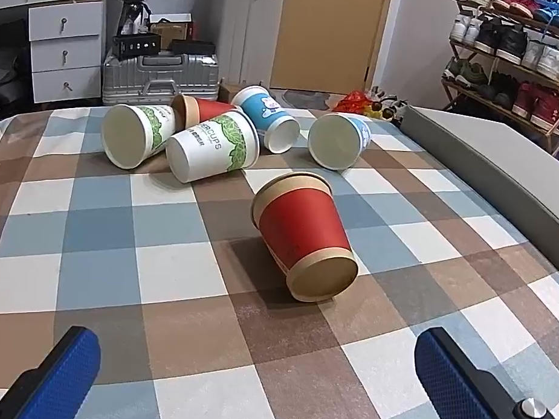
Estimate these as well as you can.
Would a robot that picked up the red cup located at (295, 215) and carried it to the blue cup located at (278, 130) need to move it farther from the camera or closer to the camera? Farther.
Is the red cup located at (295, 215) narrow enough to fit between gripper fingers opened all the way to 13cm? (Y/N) Y.
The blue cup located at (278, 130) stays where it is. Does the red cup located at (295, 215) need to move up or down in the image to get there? Up.
